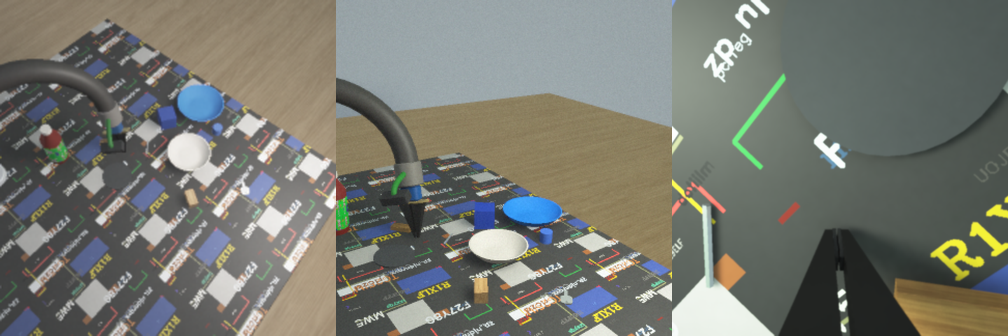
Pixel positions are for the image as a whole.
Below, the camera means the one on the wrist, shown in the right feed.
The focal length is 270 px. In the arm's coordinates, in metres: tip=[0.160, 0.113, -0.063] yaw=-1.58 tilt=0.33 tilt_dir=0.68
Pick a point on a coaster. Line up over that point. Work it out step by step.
Coaster: pixel (898, 67)
Where the gripper would land: (837, 231)
Error right in the picture ≈ 0.026 m
Error up in the picture ≈ 0.080 m
Picture right, in the arm's axes = (cos(yaw), sin(yaw)) = (cos(-1.58), sin(-1.58)) = (-0.009, -1.000)
Picture up, in the arm's axes = (-sin(yaw), cos(yaw)) = (1.000, -0.009)
Move = error right × picture right + error up × picture up = 0.026 × (-0.009, -1.000) + 0.080 × (1.000, -0.009) = (0.080, -0.027) m
Target = tip + move = (0.160, 0.113) + (0.080, -0.027) = (0.240, 0.086) m
Length of the move = √(0.080² + (-0.027)²) = 0.084 m
Lined up to begin with (within 0.02 m)? 0.084 ≥ 0.02, so no
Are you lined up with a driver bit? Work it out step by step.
Driver bit: pixel (707, 245)
Where the gripper would land: (837, 231)
Error right in the picture ≈ -0.076 m
Error up in the picture ≈ -0.015 m
Picture right, in the arm's axes = (cos(yaw), sin(yaw)) = (cos(-1.58), sin(-1.58)) = (-0.009, -1.000)
Picture up, in the arm's axes = (-sin(yaw), cos(yaw)) = (1.000, -0.009)
Move = error right × picture right + error up × picture up = -0.076 × (-0.009, -1.000) + (-0.015) × (1.000, -0.009) = (-0.014, 0.076) m
Target = tip + move = (0.160, 0.113) + (-0.014, 0.076) = (0.146, 0.189) m
Length of the move = √((-0.014)² + 0.076²) = 0.077 m
Lined up (within 0.02 m)? 0.077 ≥ 0.02, so no
